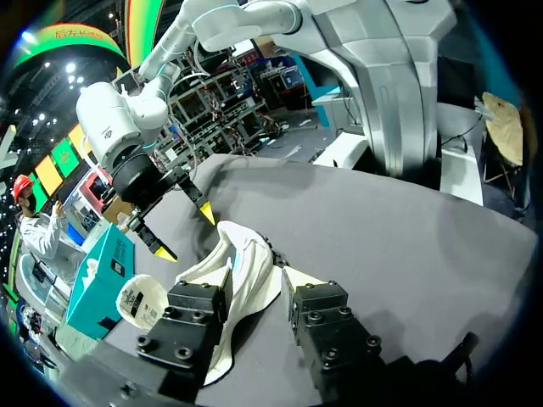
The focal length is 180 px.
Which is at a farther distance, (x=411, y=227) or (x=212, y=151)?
(x=212, y=151)

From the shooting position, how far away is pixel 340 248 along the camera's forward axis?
0.825 ft

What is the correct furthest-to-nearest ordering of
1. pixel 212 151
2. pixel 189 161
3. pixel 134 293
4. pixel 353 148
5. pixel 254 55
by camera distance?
pixel 254 55 > pixel 212 151 > pixel 189 161 > pixel 353 148 > pixel 134 293

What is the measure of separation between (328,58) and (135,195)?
61.3cm

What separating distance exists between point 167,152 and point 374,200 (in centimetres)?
237.4

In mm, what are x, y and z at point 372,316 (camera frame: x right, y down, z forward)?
(131, 138, 156)

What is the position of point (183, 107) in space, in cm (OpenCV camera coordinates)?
(-108.9, -128.1, 198.4)

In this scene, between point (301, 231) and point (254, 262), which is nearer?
point (254, 262)

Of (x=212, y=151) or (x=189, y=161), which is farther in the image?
(x=212, y=151)

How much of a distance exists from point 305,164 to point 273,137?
2664 millimetres

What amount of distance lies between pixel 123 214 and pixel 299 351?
116.75 inches

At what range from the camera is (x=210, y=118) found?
2.228 m

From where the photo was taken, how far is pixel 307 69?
1.001 metres

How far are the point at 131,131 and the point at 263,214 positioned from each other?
0.312m

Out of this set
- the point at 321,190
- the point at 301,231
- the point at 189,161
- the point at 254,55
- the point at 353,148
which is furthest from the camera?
the point at 254,55

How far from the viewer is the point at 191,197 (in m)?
0.271

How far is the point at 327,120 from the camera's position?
91.63 inches

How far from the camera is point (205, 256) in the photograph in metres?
0.376

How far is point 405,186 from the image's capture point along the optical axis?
0.263m

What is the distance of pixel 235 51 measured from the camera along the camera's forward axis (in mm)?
1949

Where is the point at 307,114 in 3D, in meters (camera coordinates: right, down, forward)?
(0.866, -1.810, 3.275)

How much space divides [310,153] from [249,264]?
80.12 inches

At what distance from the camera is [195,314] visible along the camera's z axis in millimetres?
66
